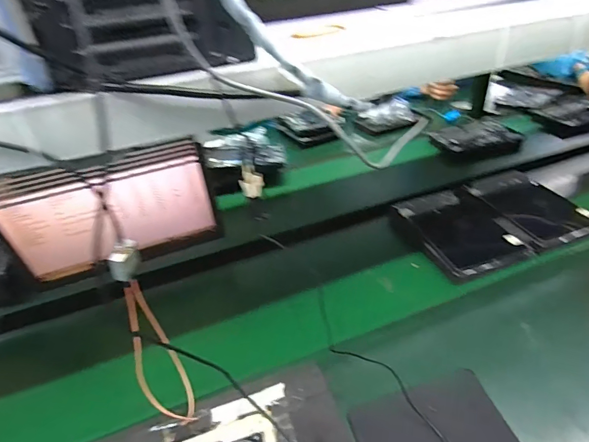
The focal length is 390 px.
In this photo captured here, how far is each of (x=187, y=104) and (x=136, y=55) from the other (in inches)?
2.32

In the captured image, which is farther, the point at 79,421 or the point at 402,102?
the point at 402,102

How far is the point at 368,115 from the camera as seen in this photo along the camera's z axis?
136.8 cm

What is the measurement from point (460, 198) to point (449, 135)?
36.0 centimetres

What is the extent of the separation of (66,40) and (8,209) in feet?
1.419

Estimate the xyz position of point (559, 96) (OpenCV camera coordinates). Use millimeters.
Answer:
(952, -447, 1351)

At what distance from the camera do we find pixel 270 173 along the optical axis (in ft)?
3.733

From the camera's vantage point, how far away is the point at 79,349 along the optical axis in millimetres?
826

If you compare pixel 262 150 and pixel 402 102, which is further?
pixel 402 102

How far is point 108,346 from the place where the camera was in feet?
2.806

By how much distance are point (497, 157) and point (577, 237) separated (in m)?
0.478

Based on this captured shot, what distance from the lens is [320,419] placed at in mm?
511

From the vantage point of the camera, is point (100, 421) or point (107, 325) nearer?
point (100, 421)

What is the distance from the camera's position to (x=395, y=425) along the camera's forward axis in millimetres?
503

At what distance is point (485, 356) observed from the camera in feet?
1.991

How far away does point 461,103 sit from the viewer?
134.3cm

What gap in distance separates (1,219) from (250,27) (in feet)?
1.857

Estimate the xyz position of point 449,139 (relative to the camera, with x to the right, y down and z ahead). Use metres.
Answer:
(0.478, -0.249, 1.171)

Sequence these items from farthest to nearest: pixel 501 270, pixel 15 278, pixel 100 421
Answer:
pixel 15 278, pixel 501 270, pixel 100 421

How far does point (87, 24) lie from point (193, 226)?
0.486m

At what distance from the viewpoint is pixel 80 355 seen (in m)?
0.829

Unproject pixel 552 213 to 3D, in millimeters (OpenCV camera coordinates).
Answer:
(575, -17, 830)

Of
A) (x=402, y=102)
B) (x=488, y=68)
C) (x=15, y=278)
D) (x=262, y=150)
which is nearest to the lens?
(x=488, y=68)
